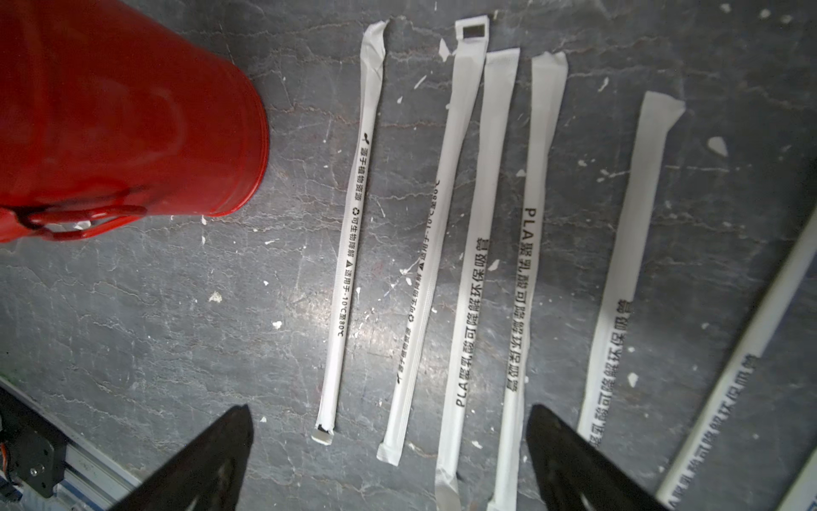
Question: In the gripper's frame, what is the left/right and up/down move toward the red can, in inches? Answer in a sentence.
Answer: Centering the claw on the red can means moving it 3.9 in left and 3.1 in up.

Question: how far do the fingers have to go forward to get to the red can
I need it in inches. Answer in a sentence.
Answer: The approach-axis offset between the TCP and the red can is 2.1 in.

